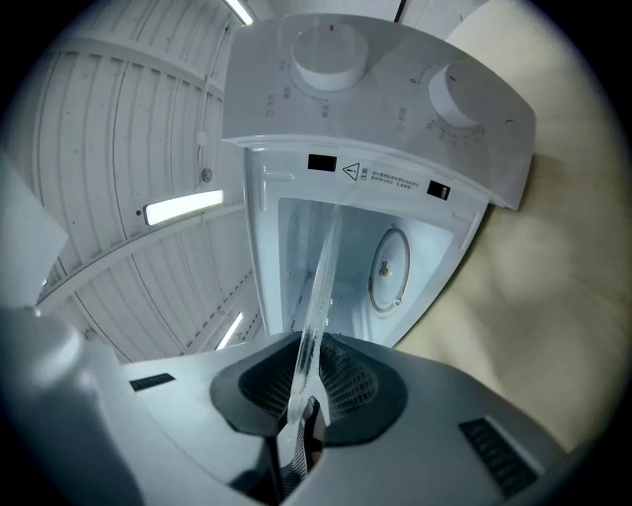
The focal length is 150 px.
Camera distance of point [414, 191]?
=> 11.1 cm
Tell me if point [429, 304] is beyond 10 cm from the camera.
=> yes
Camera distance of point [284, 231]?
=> 16.3 cm
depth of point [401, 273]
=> 23.7 cm
